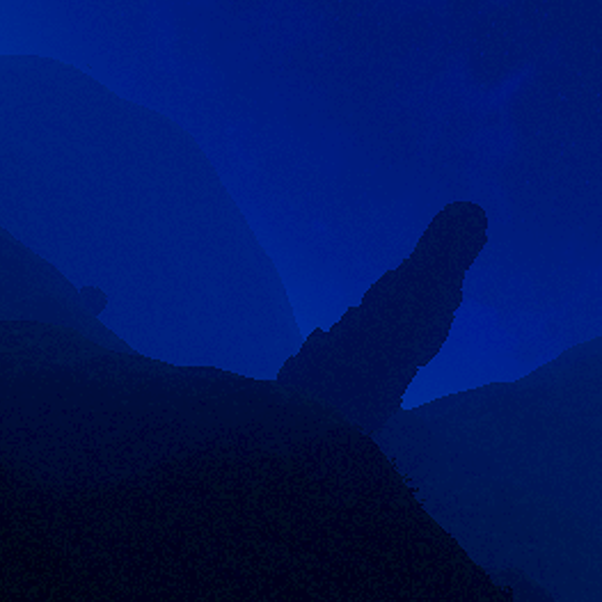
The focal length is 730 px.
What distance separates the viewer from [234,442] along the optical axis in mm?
47989

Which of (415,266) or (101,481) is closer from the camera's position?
(101,481)

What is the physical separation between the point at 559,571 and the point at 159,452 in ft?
136

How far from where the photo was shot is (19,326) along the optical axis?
220 feet

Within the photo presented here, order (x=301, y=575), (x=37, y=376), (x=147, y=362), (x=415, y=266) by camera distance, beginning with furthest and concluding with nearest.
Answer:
1. (x=415, y=266)
2. (x=147, y=362)
3. (x=37, y=376)
4. (x=301, y=575)

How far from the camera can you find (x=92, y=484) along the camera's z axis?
4366cm

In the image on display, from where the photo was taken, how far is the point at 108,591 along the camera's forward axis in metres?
32.6

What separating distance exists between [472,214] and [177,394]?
1497 inches

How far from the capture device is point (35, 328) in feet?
222

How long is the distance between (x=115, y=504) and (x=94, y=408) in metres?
16.8

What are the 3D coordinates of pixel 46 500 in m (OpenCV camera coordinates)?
(-12.48, 9.28, 38.60)

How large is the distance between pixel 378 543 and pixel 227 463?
33.3 ft

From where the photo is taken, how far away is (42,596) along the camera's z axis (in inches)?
1089

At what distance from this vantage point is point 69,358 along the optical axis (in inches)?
2536

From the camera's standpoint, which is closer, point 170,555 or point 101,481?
point 170,555

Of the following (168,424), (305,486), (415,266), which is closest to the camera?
(305,486)

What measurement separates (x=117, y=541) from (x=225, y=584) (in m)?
5.39

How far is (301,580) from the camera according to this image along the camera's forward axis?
33.9 meters

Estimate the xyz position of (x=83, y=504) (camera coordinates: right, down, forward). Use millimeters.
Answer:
(-10427, 9277, 37743)

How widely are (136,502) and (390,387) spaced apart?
123 feet

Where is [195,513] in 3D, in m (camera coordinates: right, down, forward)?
(-4.99, 9.60, 37.45)

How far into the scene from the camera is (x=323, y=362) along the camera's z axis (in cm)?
7199
